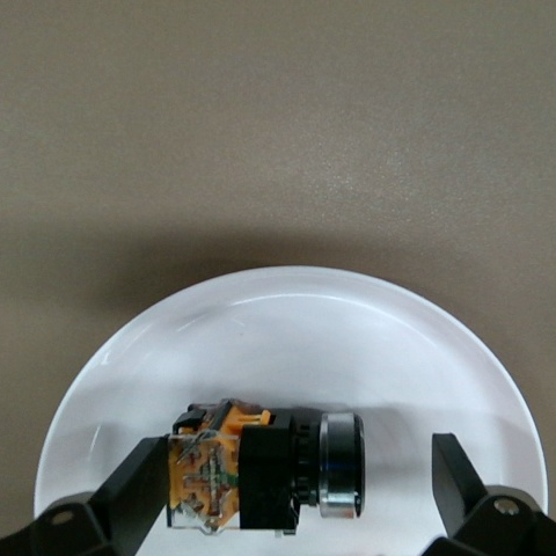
**Question:** For the white plate located at [292, 336], give the up-or-down offset from the gripper's boresight in the wrist image. I need it in centimeters. Return JSON. Use signs: + is down.
**Answer:** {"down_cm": -3.8}

**Question:** How far does the hand need to go straight ahead to be even with the white plate located at [292, 336] in centimeters? Return JSON.
**Answer:** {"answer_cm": 0.8}

**Question:** Need the left-right offset of the white plate located at [292, 336] wrt the fingertips. I need it in centimeters. Return JSON. Positive means right.
**Answer:** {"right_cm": -0.3}

**Question:** In the tool frame, where vertically is the orange switch located at [263, 467] compared with the gripper's line of pointing in centimeters? Return JSON. Count down as positive.
**Answer:** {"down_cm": 0.2}

**Question:** Is the orange switch located at [263, 467] leftward or rightward of the gripper? Return JSON.
**Answer:** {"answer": "left"}

